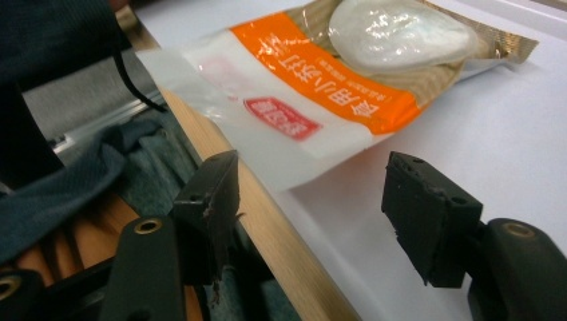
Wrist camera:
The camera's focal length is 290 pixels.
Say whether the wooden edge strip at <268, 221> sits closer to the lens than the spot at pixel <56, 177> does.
Yes
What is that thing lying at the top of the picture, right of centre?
A plastic food packet
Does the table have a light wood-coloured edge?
Yes, it does.
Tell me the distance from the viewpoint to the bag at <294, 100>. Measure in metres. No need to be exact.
0.15 metres
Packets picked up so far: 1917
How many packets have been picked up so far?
So far, 1917 packets have been picked up.
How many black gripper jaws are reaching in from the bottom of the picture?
Two
